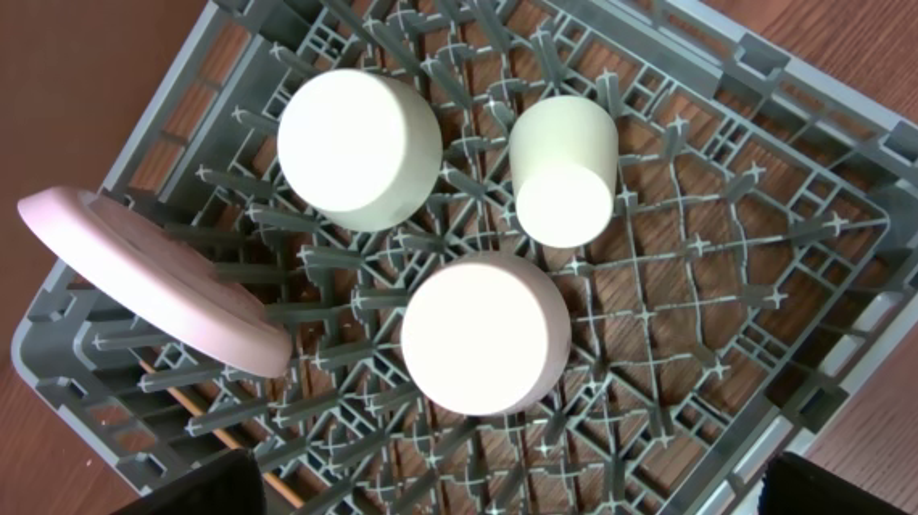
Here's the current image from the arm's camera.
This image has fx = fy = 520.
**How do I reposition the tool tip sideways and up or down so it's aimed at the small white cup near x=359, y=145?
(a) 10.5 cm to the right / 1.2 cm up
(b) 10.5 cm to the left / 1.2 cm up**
b

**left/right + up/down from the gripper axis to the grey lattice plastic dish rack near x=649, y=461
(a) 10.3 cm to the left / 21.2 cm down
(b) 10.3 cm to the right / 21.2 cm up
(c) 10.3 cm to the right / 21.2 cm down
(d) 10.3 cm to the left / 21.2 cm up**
c

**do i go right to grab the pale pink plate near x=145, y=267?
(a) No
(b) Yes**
a

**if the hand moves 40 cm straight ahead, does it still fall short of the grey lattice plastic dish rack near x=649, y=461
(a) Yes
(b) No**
b

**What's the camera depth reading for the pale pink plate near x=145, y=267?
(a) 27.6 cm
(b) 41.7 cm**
a

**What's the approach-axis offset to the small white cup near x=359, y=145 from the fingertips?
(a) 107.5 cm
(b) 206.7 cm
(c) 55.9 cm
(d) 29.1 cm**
d

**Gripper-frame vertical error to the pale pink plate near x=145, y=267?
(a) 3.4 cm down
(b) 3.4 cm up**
a

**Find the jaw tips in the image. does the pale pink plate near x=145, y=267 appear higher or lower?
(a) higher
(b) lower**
a

